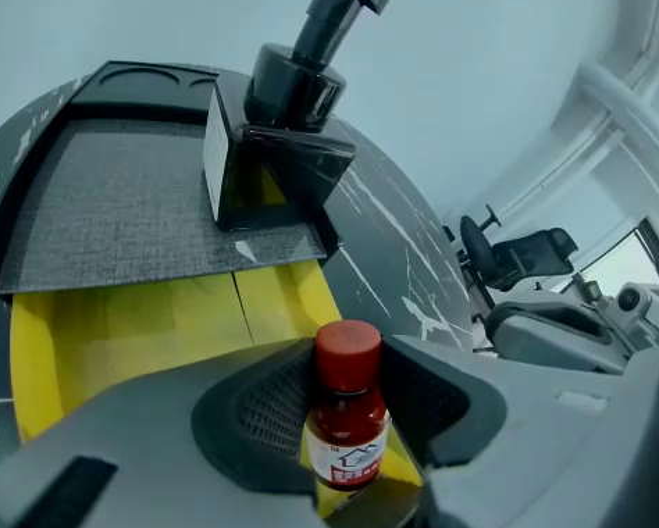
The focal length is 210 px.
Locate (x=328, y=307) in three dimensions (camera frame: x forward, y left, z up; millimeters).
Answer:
(151, 1, -31)

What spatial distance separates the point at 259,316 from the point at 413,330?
17.4cm

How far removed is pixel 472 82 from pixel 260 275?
1.20 m

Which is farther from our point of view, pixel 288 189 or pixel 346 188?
pixel 346 188

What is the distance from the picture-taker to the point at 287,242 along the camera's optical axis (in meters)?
0.14

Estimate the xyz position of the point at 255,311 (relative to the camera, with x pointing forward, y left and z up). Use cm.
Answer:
(15.8, 5.7, -3.7)

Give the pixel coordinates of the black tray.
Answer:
(100, 199)

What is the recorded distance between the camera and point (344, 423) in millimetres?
94

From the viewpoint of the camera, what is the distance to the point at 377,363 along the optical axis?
3.77 inches

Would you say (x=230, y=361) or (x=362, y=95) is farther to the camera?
(x=362, y=95)

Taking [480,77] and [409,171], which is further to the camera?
[409,171]

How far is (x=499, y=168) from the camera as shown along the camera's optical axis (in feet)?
4.56

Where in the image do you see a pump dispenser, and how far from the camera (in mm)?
(307, 70), 63 mm

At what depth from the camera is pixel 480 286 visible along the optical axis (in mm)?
1676

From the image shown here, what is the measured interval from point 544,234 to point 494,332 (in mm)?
2085

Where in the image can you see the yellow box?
[143, 327]

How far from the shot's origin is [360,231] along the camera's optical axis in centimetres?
28.0

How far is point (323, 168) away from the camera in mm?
103

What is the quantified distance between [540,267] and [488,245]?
0.44 m

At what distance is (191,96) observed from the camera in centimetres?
14.0
